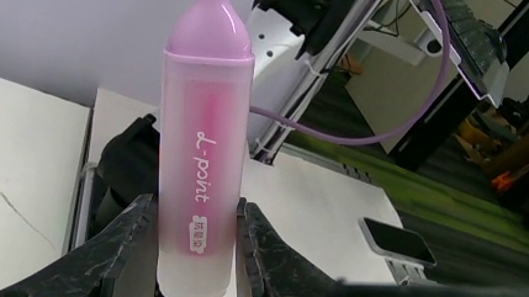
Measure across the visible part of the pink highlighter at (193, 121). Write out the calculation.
True size ≈ 2.3 cm
Endpoints: (162, 120), (246, 125)
Size in the image = sqrt((246 - 162)^2 + (125 - 120)^2) = 84 px
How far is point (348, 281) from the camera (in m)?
0.68
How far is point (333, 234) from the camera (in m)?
0.78
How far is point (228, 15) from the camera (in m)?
0.12
